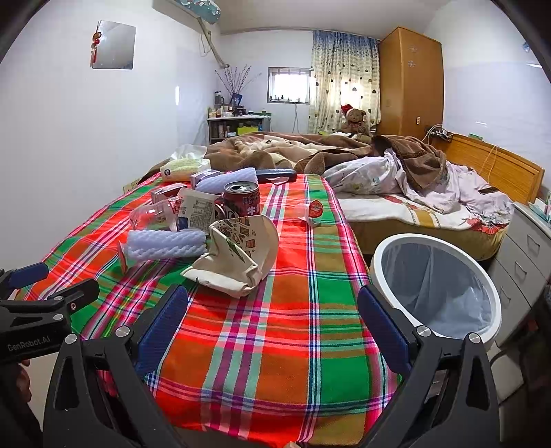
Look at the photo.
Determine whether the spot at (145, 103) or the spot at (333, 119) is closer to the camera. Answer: The spot at (145, 103)
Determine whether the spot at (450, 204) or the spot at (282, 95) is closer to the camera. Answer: The spot at (450, 204)
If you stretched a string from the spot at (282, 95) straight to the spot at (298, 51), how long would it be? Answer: 0.72 meters
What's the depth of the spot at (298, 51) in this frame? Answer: 2.10 meters
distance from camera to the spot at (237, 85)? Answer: 2.43 meters
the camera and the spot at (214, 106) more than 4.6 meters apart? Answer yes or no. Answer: No
